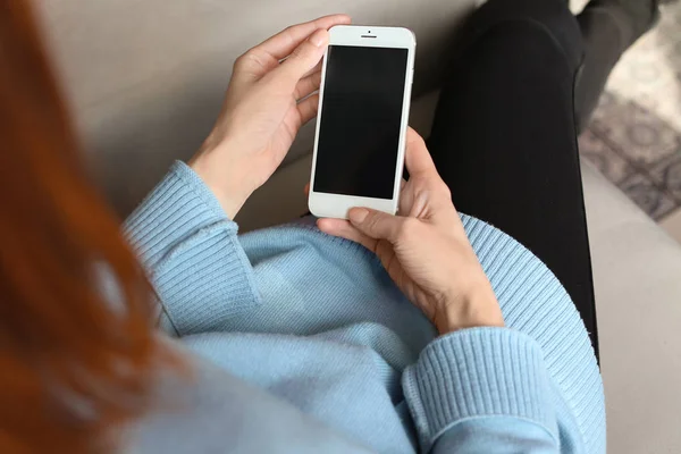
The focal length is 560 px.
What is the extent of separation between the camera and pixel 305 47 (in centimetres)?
55

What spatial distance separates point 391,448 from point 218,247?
21 cm

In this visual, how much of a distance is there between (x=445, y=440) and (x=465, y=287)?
13 cm

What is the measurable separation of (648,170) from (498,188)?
0.58m

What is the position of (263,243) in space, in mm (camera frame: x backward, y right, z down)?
(-560, -76, 16)

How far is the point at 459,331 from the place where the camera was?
0.44 meters

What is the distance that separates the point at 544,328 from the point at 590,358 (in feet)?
0.22

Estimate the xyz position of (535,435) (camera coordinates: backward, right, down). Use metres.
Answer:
(-0.41, 0.14, 0.15)

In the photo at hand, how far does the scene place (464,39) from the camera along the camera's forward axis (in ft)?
2.53

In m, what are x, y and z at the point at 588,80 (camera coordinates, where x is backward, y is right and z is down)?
(-0.86, 0.38, -0.22)

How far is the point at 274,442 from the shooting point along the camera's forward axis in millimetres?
285

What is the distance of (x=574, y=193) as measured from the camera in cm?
65

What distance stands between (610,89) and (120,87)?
0.95m

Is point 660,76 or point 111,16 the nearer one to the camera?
point 111,16

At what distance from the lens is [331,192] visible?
58cm

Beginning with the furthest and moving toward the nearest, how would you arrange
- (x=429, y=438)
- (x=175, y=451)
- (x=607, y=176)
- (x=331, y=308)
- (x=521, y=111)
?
(x=607, y=176), (x=521, y=111), (x=331, y=308), (x=429, y=438), (x=175, y=451)

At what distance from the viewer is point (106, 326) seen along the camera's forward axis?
203 mm

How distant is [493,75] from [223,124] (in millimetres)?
350

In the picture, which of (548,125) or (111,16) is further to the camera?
(548,125)

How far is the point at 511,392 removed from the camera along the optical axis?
0.42m

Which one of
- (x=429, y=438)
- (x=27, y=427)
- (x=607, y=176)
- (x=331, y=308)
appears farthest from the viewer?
(x=607, y=176)

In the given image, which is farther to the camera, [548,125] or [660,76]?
[660,76]

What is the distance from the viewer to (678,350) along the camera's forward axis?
642 mm
